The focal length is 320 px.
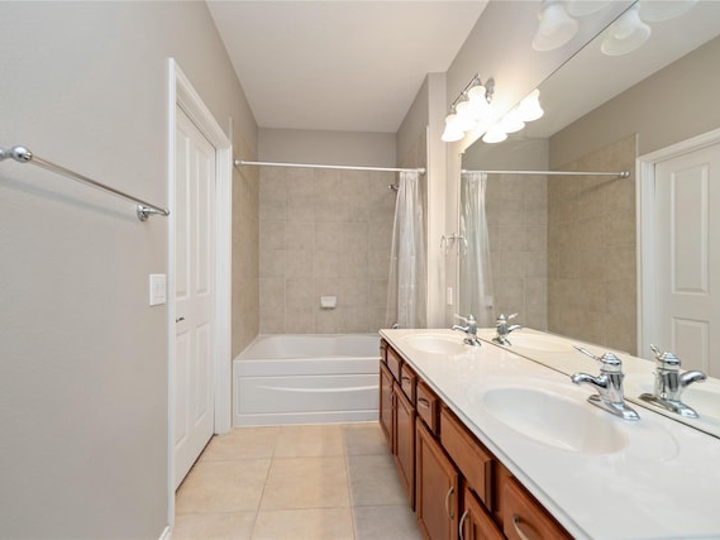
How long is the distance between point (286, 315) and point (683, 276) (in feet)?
10.1

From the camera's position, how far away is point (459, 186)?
89.4 inches

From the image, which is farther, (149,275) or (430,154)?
(430,154)

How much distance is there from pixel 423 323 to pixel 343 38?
6.89 feet

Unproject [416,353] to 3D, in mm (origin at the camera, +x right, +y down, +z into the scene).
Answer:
(266, 395, 1553)

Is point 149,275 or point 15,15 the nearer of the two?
point 15,15

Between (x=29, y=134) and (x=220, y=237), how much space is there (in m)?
1.60

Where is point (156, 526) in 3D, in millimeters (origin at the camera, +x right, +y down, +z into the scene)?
(-838, 1052, 1297)

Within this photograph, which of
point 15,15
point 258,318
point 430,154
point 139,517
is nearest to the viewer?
point 15,15

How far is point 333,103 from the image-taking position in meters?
2.94

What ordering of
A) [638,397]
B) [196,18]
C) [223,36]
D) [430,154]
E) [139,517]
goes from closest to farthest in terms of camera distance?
[638,397] → [139,517] → [196,18] → [223,36] → [430,154]

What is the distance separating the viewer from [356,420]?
2597 millimetres

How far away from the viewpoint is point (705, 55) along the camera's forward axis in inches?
33.2

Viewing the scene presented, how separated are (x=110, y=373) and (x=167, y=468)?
0.67 meters

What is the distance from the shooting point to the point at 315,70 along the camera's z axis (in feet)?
8.05

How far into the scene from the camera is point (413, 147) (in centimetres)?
294

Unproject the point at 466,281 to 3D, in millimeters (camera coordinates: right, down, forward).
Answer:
(682, 72, 2135)

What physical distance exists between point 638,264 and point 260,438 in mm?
2372

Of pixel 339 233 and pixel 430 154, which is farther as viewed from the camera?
pixel 339 233

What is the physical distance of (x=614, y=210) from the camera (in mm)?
1105

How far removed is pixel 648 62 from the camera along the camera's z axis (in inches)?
39.2

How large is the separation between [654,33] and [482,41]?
1.22 metres

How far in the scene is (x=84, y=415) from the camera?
34.3 inches
